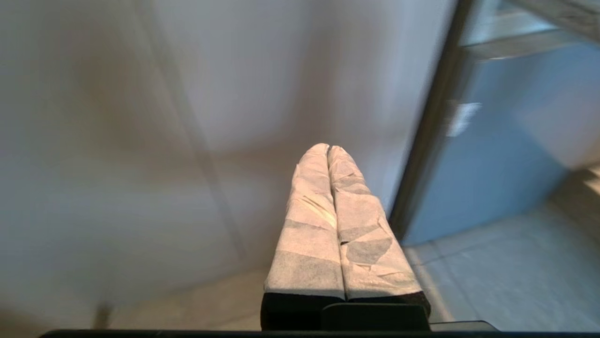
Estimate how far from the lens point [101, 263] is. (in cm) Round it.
81 cm.
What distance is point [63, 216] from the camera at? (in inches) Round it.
26 in.
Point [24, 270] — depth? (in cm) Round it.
72 cm.
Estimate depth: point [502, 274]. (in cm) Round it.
110 cm.
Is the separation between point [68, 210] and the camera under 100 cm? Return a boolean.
True
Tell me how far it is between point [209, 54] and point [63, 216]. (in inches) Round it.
19 in.
